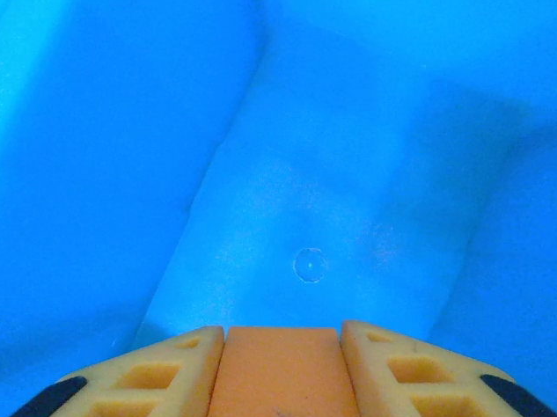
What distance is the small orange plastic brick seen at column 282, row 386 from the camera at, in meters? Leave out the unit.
0.072

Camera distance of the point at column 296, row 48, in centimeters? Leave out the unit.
17.0

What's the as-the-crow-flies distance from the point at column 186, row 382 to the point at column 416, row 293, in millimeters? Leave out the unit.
127

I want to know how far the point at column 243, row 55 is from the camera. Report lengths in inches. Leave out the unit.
5.8

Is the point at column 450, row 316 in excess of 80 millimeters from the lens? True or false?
true

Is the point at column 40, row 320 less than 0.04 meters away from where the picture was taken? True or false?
false

